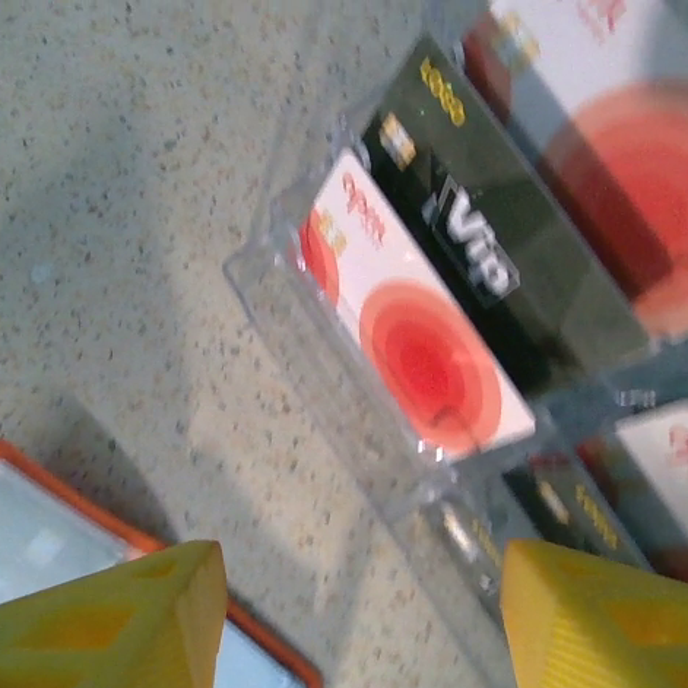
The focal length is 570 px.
1. How much does the black VIP card seen at (548,310) measure along its longest side? [inches] Round it. Just the number.
3
2. Checking: how far is the black VIP card seen at (548,310) from my camera right now? [inches] Round it. Just the number.
5
